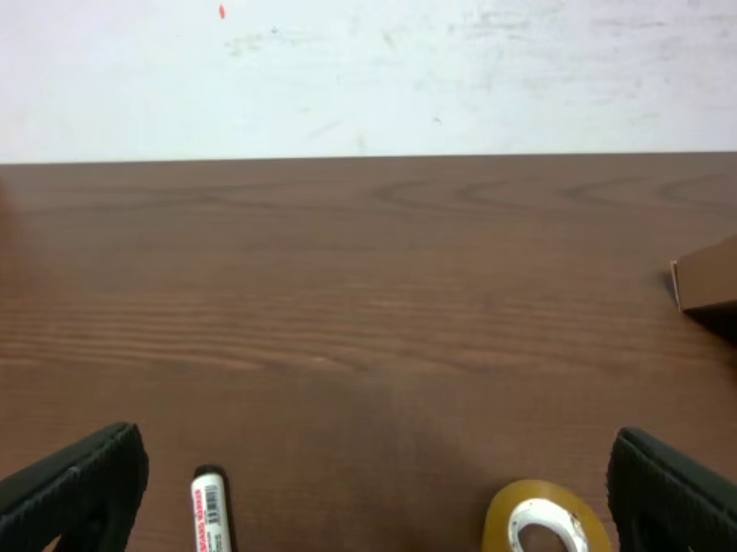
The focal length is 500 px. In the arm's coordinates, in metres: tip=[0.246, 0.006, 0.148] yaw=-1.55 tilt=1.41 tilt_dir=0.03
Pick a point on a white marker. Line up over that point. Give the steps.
White marker: pixel (212, 512)
Going straight down, the gripper lands: below the image
Gap right in the image ≈ -0.084 m
Gap up in the image ≈ 0.071 m
Image right, in the arm's axes = (cos(yaw), sin(yaw)) = (cos(-1.55), sin(-1.55)) = (0.021, -1.000)
Image up, in the arm's axes = (-sin(yaw), cos(yaw)) = (1.000, 0.021)
Move = gap right · image right + gap up · image up = -0.084 · (0.021, -1.000) + 0.071 · (1.000, 0.021) = (0.069, 0.085) m
Target = tip + move = (0.246, 0.006) + (0.069, 0.085) = (0.315, 0.091) m
Distance to move = √(0.069² + 0.085²) = 0.109 m
Lined up before moving (within 0.02 m)? 0.109 ≥ 0.02, so no
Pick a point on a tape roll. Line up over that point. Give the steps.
Tape roll: pixel (533, 503)
Going straight down, the gripper lands: below the image
Gap right in the image ≈ 0.069 m
Gap up in the image ≈ 0.070 m
Image right, in the arm's axes = (cos(yaw), sin(yaw)) = (cos(-1.55), sin(-1.55)) = (0.021, -1.000)
Image up, in the arm's axes = (-sin(yaw), cos(yaw)) = (1.000, 0.021)
Move = gap right · image right + gap up · image up = 0.069 · (0.021, -1.000) + 0.070 · (1.000, 0.021) = (0.071, -0.068) m
Target = tip + move = (0.246, 0.006) + (0.071, -0.068) = (0.317, -0.062) m
Distance to move = √(0.071² + (-0.068)²) = 0.098 m
Lined up before moving (within 0.02 m)? 0.098 ≥ 0.02, so no
